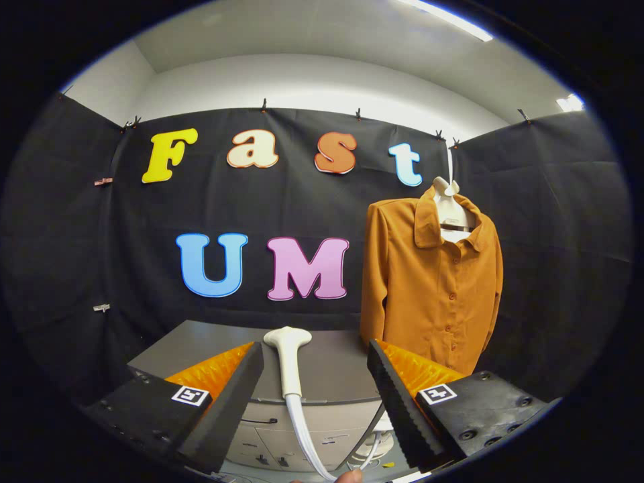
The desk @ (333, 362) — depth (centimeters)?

The desk @ (333, 362) sits about 41.7 centimeters away.

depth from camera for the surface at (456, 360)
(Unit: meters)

0.438 meters.

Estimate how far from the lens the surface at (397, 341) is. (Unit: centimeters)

It's about 43.7 centimeters away.

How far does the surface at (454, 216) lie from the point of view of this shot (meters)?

Approximately 0.499 meters.

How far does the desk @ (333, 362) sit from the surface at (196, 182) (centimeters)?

Close to 98.0 centimeters.

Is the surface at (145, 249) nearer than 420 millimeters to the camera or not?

no

